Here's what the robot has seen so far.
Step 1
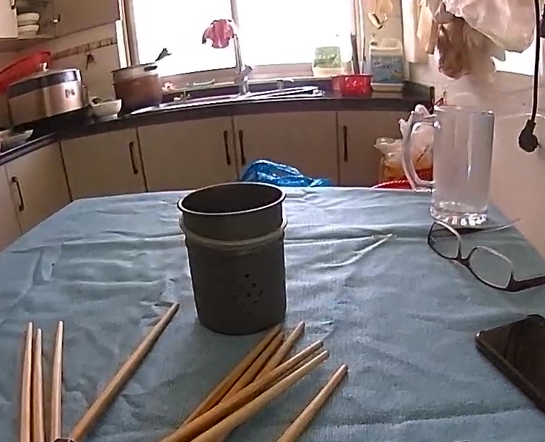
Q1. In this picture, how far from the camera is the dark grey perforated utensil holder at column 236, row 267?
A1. 31.3 cm

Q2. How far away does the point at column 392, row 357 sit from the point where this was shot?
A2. 29.7 cm

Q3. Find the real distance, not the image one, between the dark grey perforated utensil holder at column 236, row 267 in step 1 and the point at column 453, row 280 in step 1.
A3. 22.0 cm

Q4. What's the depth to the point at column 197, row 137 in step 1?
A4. 160.4 cm

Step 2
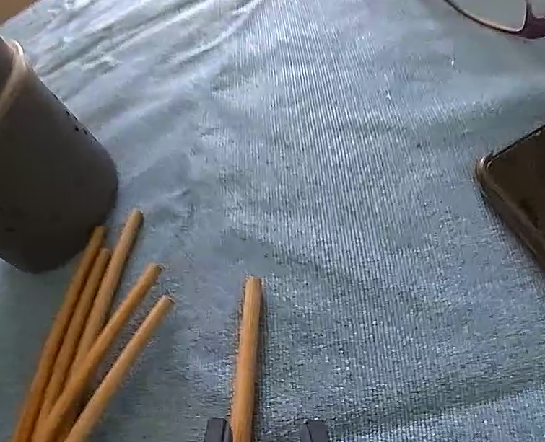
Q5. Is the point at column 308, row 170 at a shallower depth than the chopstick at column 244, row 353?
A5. no

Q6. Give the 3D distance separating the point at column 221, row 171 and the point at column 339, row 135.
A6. 5.1 cm

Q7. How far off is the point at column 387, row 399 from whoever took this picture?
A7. 11.9 cm

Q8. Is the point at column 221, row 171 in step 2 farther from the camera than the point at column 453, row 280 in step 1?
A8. no

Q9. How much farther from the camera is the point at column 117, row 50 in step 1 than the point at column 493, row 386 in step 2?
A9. 191.7 cm

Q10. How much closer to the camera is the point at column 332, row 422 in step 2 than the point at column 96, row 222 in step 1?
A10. 50.4 cm

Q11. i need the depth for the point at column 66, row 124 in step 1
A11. 169.1 cm

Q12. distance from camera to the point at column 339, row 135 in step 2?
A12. 17.8 cm

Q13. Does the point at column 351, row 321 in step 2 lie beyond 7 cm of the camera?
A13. yes

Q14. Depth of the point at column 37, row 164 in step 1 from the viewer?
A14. 150.5 cm

